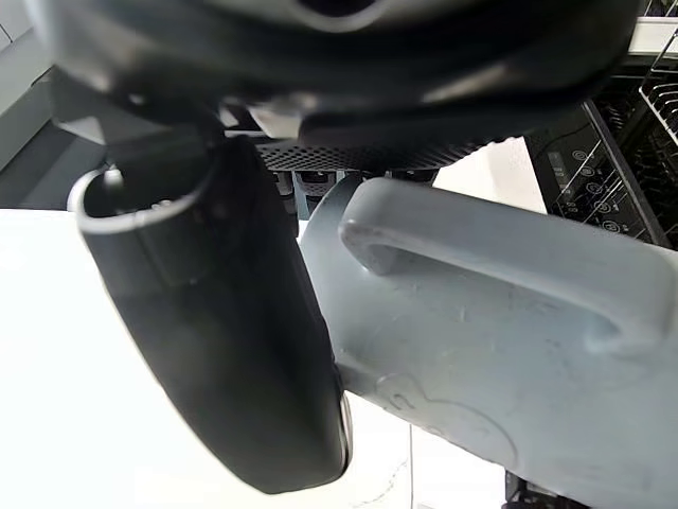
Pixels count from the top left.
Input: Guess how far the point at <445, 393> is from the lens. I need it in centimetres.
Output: Depth: 8.5 centimetres.
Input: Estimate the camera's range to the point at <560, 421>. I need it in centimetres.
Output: Maybe 7.8 centimetres.
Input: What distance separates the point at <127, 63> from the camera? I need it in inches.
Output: Roughly 1.6 inches from the viewpoint.
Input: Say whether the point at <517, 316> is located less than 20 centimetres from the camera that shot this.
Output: yes
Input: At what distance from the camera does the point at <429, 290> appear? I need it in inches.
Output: The depth is 3.5 inches.
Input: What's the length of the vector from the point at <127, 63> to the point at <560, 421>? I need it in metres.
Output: Around 0.111 metres, point to point.
